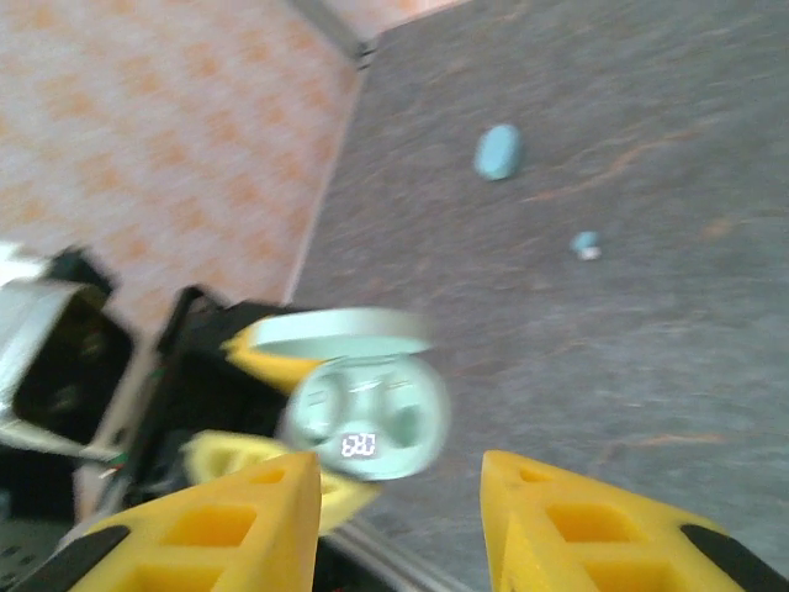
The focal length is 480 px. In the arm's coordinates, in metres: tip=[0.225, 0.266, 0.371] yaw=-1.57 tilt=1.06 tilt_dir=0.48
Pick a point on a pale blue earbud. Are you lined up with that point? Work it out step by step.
Pale blue earbud: at (586, 244)
Going straight down, the gripper lands at: (717, 499)
Error right in the picture: about -0.052 m
Error up in the picture: about 0.221 m
Picture right, in the arm's axes = (cos(yaw), sin(yaw)) = (cos(-1.57), sin(-1.57)) = (0.001, -1.000)
Picture up, in the arm's axes = (-sin(yaw), cos(yaw)) = (1.000, 0.001)
Move = error right * picture right + error up * picture up = -0.052 * (0.001, -1.000) + 0.221 * (1.000, 0.001) = (0.221, 0.052) m
New position = tip + move = (0.225, 0.266) + (0.221, 0.052) = (0.446, 0.318) m
Distance to move = sqrt(0.221^2 + 0.052^2) = 0.227 m
Lined up (within 0.02 m)? 0.227 >= 0.02, so no
